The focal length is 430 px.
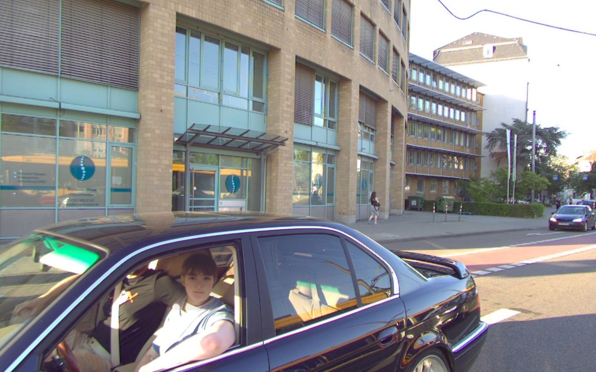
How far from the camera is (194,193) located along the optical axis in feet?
54.1

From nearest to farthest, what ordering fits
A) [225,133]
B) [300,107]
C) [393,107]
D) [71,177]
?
[71,177], [225,133], [300,107], [393,107]

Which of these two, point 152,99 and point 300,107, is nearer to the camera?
point 152,99

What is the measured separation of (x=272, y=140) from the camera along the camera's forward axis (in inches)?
612

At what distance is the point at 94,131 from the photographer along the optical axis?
585 inches

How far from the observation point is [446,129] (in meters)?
57.5

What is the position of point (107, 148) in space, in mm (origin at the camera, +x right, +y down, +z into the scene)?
(-5688, -1085, 12472)

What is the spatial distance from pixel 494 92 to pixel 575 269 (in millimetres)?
59940

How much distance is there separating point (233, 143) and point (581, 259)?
11.0m

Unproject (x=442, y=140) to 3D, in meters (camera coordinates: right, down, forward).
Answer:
(17.61, -5.29, 54.13)

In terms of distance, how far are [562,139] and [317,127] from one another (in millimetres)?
47837

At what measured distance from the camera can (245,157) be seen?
53.4ft

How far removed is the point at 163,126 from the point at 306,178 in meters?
7.88

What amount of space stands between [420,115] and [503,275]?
140 ft

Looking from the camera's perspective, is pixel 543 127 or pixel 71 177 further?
pixel 543 127

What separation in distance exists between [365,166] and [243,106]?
1051cm

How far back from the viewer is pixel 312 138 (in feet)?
63.9

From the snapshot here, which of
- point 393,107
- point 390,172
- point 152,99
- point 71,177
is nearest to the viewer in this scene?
point 71,177

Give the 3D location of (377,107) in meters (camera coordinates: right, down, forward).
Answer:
(4.68, -4.46, 26.02)

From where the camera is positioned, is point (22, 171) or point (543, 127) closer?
point (22, 171)

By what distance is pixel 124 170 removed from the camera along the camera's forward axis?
12.8 metres

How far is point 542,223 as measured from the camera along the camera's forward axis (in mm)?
28986

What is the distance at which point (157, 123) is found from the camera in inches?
502
